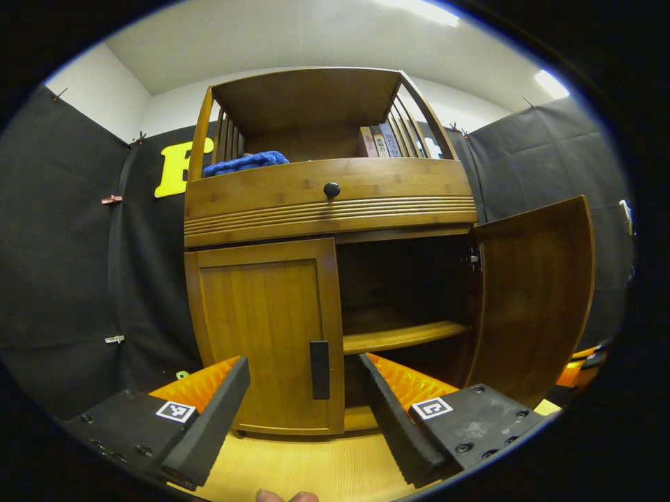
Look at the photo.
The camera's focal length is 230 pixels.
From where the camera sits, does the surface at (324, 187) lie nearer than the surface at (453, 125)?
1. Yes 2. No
1. Yes

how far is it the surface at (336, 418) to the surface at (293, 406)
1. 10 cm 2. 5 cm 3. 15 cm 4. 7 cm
1. 10 cm

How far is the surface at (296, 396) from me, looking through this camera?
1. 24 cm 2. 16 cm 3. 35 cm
3. 35 cm

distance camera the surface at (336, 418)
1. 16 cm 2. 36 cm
2. 36 cm

